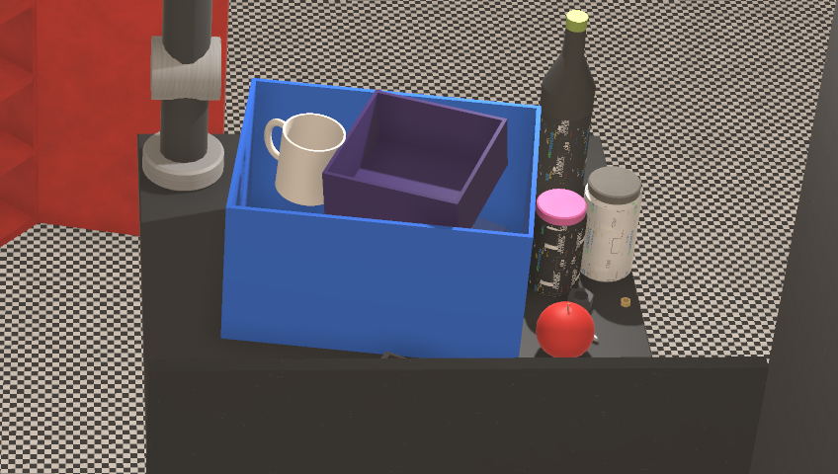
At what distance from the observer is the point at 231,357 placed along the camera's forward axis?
3949 millimetres

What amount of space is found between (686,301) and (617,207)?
4.173 ft

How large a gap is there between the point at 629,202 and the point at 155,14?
1.269 m

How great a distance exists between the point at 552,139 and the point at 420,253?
0.415 metres

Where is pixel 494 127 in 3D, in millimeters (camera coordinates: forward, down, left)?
(3990, -147, -102)

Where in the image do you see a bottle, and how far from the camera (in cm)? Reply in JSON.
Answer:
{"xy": [566, 113], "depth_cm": 417.2}

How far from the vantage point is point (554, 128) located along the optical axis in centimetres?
419.2

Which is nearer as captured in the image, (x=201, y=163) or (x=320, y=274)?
(x=320, y=274)

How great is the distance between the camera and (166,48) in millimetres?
4127

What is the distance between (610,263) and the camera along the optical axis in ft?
13.480

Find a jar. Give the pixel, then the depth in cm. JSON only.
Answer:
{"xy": [557, 242], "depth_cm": 403.6}

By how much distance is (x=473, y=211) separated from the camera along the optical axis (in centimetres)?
392.6

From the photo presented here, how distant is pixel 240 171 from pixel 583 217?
473mm

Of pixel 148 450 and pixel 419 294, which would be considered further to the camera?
pixel 419 294

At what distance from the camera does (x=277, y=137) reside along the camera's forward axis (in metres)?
4.135

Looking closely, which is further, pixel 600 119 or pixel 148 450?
pixel 600 119

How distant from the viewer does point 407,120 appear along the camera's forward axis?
13.257 ft

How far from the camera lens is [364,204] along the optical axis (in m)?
3.910

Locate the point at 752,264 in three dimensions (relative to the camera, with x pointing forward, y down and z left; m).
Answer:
(5.399, 0.049, -0.607)
